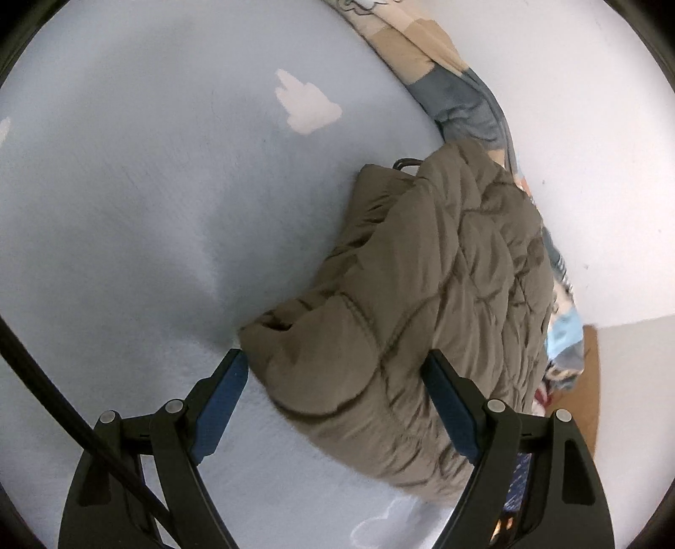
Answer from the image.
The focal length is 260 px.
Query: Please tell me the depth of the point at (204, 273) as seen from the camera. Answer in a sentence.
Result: The point at (204, 273) has a depth from the camera of 118 mm.
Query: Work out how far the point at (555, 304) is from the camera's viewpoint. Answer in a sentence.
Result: Looking through the camera, the point at (555, 304) is about 554 mm away.
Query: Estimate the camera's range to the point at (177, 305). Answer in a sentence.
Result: From the look of it, the point at (177, 305) is 107 mm from the camera.
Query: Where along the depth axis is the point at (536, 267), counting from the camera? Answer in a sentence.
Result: The camera is separated from the point at (536, 267) by 196 mm.
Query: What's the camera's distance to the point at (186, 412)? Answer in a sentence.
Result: The distance from the camera to the point at (186, 412) comes out to 64 mm.
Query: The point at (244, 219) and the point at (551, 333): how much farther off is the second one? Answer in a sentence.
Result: The point at (551, 333) is more remote from the camera than the point at (244, 219) by 404 mm.
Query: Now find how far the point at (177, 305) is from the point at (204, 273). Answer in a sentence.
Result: The point at (204, 273) and the point at (177, 305) sit about 22 mm from each other.
